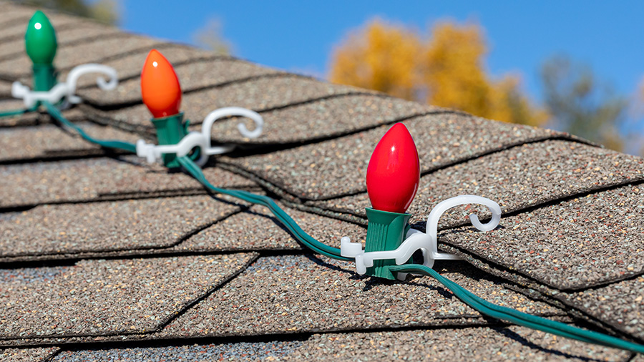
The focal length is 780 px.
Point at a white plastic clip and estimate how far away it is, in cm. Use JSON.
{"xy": [421, 237], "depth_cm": 42.7}
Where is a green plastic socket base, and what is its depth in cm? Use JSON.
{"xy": [384, 238], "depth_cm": 43.0}
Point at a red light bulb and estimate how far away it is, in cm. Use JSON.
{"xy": [393, 171], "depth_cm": 42.0}
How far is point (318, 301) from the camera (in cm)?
42.6
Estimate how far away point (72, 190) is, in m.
0.591
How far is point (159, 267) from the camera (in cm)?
47.8
